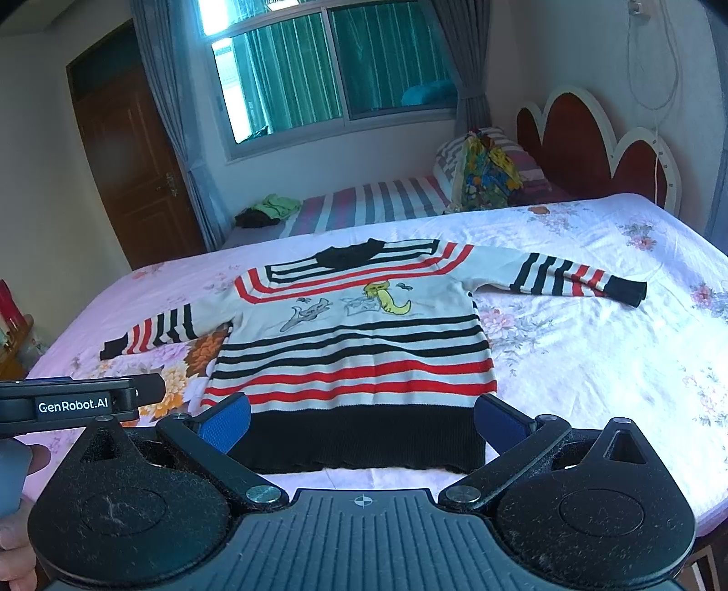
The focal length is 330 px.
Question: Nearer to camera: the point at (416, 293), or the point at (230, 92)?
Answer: The point at (416, 293)

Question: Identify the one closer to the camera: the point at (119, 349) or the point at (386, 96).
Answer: The point at (119, 349)

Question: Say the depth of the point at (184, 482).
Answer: 0.055 m

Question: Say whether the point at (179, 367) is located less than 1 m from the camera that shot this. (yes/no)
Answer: Yes

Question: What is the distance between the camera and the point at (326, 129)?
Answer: 2.028 m

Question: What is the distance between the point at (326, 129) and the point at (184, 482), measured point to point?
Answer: 2.356 m

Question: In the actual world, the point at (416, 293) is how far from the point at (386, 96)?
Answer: 1.991 m

